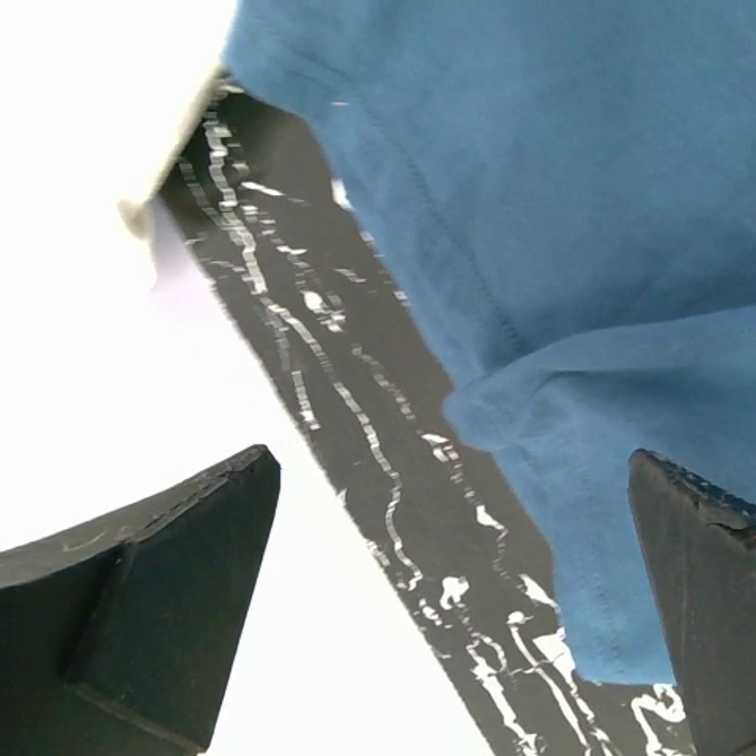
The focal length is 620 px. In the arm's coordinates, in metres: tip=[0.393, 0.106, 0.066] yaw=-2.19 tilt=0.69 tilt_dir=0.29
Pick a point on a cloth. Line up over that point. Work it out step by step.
Cloth: at (663, 221)
Spot straight below the gripper: (519, 407)
Offset right in the picture ≈ 0.027 m
Offset up in the picture ≈ 0.053 m
Picture right, in the arm's axes = (cos(yaw), sin(yaw)) = (cos(-2.19), sin(-2.19)) = (-0.580, -0.814)
Picture up, in the arm's axes = (-sin(yaw), cos(yaw)) = (0.814, -0.580)
Move = offset right × picture right + offset up × picture up = 0.027 × (-0.580, -0.814) + 0.053 × (0.814, -0.580) = (0.027, -0.053) m
New position = tip + move = (0.393, 0.106) + (0.027, -0.053) = (0.420, 0.053) m
Length of the move = √(0.027² + (-0.053)²) = 0.059 m
Already lined up (within 0.02 m)? 0.059 ≥ 0.02, so no
